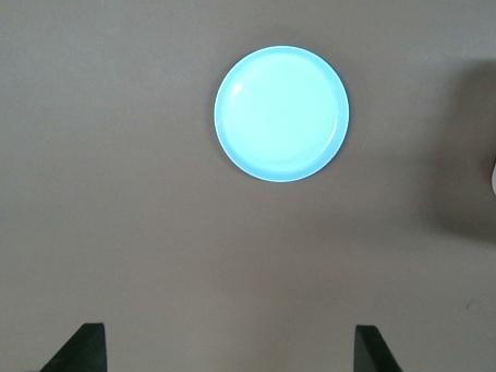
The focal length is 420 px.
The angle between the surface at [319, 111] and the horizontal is 4 degrees.
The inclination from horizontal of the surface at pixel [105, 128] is 0 degrees.
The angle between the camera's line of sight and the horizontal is 79 degrees.
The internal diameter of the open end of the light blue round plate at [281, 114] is 168 mm.
